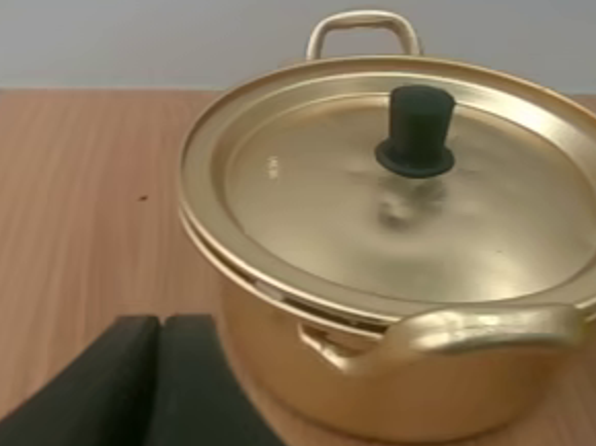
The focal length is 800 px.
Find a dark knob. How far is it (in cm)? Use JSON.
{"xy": [416, 153], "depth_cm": 27.9}
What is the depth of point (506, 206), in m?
0.271
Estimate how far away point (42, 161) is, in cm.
43.1
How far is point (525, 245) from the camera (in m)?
0.258
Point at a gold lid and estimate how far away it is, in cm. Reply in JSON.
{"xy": [543, 210], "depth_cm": 27.2}
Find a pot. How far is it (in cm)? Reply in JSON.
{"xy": [420, 225], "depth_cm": 26.2}
